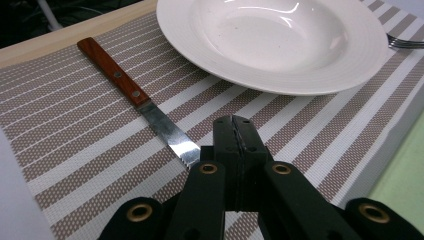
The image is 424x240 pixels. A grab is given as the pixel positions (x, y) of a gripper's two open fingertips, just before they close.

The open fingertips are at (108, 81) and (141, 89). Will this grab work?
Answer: No

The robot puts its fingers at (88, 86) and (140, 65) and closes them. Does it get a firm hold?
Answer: Yes

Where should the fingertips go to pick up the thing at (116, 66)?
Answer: [[103, 94], [140, 73]]

